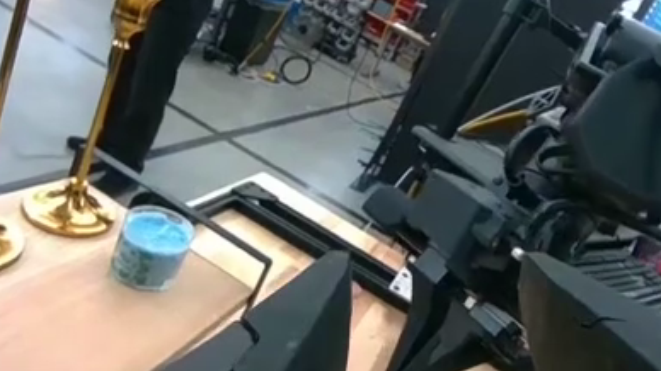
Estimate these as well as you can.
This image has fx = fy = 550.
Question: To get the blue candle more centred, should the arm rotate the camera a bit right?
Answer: No

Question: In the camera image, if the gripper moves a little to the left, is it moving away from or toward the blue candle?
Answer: Toward

